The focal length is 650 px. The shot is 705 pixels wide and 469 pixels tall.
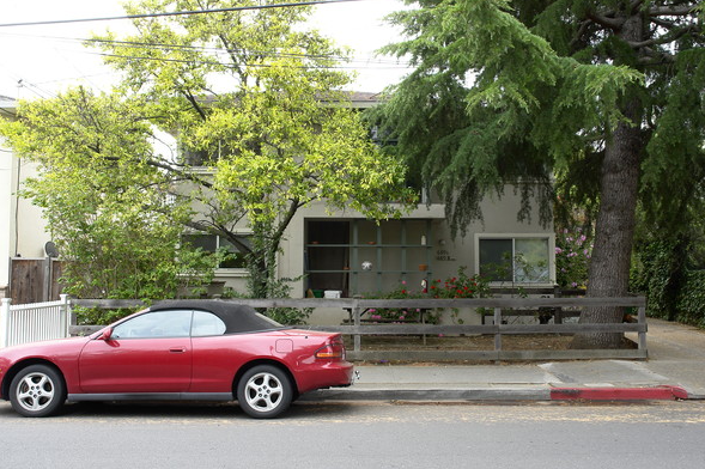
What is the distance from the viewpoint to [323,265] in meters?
18.4

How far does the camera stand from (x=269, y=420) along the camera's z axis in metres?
7.79

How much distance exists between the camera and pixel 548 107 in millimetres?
9886

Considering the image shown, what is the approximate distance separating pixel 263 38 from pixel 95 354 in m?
7.56

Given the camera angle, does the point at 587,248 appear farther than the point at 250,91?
Yes

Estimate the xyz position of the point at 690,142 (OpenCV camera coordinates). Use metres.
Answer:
(5.27, -1.43, 10.11)

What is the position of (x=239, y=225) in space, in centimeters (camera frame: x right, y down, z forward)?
(-286, -23, 1643)

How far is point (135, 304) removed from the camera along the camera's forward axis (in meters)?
11.0

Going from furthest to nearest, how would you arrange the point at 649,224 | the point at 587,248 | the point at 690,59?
1. the point at 587,248
2. the point at 649,224
3. the point at 690,59

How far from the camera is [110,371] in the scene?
25.6 feet

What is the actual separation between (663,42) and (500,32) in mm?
4804

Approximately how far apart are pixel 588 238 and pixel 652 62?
4428mm

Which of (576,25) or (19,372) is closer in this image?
(19,372)

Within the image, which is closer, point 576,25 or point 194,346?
point 194,346

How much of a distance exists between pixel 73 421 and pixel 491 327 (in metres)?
6.78

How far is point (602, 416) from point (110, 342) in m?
6.10

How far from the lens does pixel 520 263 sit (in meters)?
16.4

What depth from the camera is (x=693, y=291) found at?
64.3 ft

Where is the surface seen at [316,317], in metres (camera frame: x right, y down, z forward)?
(-0.91, 2.10, 16.30)

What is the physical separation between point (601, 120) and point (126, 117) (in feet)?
28.8

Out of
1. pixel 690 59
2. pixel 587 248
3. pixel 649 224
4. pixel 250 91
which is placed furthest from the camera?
pixel 587 248

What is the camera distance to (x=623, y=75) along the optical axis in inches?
331

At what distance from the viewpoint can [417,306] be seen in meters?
11.3
